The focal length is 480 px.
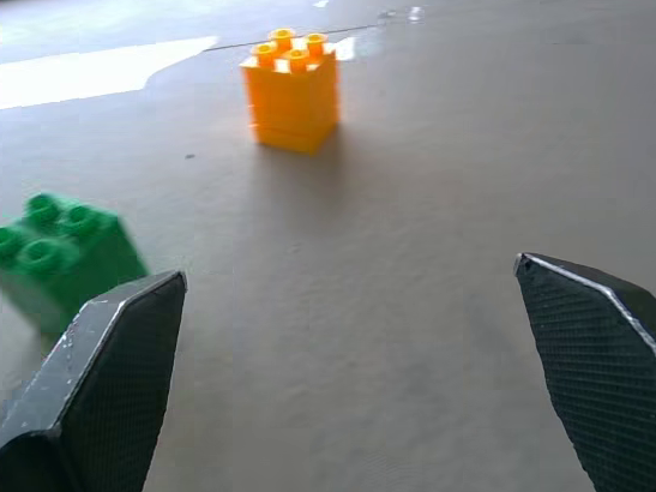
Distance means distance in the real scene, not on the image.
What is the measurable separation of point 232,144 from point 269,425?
15.8 cm

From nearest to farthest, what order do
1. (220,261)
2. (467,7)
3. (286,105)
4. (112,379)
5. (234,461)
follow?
(112,379) → (234,461) → (220,261) → (286,105) → (467,7)

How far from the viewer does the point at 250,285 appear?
17.4 cm

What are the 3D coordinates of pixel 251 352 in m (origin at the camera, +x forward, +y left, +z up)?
(0.152, 0.025, -0.034)

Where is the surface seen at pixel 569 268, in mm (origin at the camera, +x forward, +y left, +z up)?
(88, -44, -4)

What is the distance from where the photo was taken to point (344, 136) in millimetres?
245

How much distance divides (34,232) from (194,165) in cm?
9.8

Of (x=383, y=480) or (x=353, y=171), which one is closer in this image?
(x=383, y=480)

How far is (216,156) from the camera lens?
0.240 meters

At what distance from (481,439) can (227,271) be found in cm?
10.5

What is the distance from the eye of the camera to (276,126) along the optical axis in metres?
0.232

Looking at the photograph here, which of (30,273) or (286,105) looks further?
(286,105)

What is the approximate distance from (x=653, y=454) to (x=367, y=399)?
0.083 m

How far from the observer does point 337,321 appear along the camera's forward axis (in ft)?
0.523

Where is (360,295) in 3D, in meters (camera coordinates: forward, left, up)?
(0.167, -0.011, -0.017)

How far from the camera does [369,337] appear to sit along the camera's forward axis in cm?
15.4

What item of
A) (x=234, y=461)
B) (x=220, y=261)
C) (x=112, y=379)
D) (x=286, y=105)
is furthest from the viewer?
(x=286, y=105)

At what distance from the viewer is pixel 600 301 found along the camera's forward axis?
0.247 feet

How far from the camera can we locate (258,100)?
225mm

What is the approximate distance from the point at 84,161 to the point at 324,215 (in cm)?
14.1

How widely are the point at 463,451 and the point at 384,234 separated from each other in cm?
8.8

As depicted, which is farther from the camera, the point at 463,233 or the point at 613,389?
the point at 463,233

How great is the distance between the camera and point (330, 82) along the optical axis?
0.228 metres
